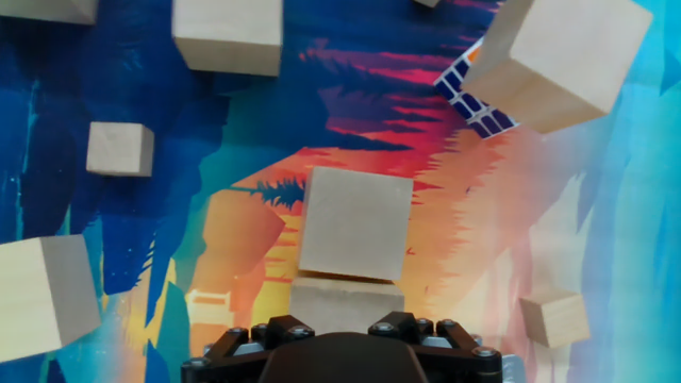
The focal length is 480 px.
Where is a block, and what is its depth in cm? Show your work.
Pixel: (48, 298)
Edges: (34, 238), (51, 350)
Apparent size = sqrt((51 - 34)**2 + (350 - 238)**2) = 113 px
Actual size ~ 5.8 cm
Distance from the camera = focal length * actual size / apparent size = 480 * 5.8 / 113 = 24.6 cm
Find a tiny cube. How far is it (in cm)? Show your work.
Pixel: (121, 142)
Edges: (119, 174), (121, 123)
Apparent size = sqrt((121 - 119)**2 + (174 - 123)**2) = 51 px
Actual size ~ 3.0 cm
Distance from the camera = focal length * actual size / apparent size = 480 * 3.0 / 51 = 28.2 cm
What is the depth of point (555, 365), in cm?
34.9
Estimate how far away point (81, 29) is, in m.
0.313
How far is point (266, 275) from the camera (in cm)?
32.3
